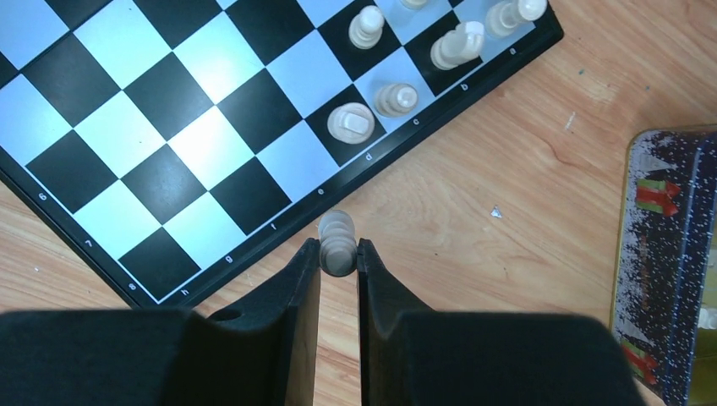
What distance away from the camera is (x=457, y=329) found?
0.03m

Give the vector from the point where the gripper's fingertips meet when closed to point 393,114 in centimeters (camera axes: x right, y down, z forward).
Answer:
(2.4, -6.1, 2.6)

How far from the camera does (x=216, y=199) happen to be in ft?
0.63

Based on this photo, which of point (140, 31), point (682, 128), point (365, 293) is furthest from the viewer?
point (682, 128)

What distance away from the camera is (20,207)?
0.20m

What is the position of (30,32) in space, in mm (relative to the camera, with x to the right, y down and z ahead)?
(-150, -78, 167)

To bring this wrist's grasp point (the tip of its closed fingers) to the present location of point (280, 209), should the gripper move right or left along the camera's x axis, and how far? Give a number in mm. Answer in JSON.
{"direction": "left", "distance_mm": 35}

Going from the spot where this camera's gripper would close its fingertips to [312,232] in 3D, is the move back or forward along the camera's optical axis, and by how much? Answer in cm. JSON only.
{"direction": "forward", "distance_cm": 6.7}

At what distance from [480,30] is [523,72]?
7.4 centimetres

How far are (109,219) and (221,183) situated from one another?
61 millimetres

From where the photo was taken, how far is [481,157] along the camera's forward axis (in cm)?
22.0

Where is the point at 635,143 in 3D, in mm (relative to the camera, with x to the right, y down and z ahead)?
(175, -36, 224)

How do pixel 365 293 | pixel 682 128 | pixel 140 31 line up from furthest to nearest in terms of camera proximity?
pixel 682 128, pixel 140 31, pixel 365 293

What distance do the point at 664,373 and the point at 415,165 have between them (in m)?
0.20

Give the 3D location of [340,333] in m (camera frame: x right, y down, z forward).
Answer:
(-0.010, 0.086, 0.235)

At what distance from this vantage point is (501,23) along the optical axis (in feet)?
0.58

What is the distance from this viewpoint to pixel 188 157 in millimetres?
186

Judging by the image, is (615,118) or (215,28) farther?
(615,118)

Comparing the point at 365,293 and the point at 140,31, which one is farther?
the point at 140,31

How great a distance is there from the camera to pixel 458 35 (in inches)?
6.21

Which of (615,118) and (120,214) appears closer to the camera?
(120,214)

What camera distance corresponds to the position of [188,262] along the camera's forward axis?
7.80 inches

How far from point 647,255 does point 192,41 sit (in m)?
0.28

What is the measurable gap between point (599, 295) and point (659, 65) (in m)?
0.15

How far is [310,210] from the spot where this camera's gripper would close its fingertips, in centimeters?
5.5

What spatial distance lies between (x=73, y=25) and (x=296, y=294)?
0.578ft

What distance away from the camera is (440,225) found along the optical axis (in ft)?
0.74
